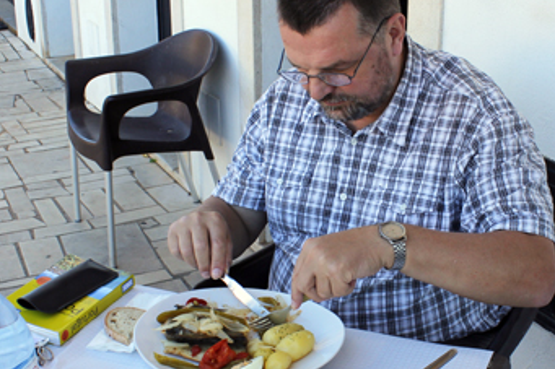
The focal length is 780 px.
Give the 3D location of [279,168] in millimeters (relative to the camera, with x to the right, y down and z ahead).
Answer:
(5, -40, 1913)

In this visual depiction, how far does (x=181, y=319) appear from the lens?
57.2 inches

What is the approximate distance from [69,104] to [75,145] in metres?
0.25

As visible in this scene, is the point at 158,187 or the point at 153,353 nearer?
the point at 153,353

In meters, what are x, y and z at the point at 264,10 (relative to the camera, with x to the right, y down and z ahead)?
(-0.05, -0.77, 3.49)

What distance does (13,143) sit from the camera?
538cm

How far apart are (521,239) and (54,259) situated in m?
2.73

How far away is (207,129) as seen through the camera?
14.0 feet

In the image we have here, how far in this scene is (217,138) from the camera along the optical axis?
4177 mm

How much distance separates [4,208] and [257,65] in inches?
69.0

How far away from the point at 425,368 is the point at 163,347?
18.3 inches

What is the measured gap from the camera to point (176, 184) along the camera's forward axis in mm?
4718

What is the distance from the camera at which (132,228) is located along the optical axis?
4.12m

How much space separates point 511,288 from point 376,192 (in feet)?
1.41

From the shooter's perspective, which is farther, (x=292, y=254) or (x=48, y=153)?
(x=48, y=153)

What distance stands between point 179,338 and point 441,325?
0.68 metres

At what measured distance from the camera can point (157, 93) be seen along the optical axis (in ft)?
11.8

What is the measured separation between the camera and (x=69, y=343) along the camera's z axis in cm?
148

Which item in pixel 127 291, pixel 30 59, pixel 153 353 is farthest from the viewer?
pixel 30 59

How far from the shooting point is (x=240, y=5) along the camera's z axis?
3.57m

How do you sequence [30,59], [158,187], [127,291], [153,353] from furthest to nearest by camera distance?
1. [30,59]
2. [158,187]
3. [127,291]
4. [153,353]

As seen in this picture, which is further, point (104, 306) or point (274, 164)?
point (274, 164)

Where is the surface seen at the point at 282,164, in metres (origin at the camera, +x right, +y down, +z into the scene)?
(0.01, -0.05, 1.91)
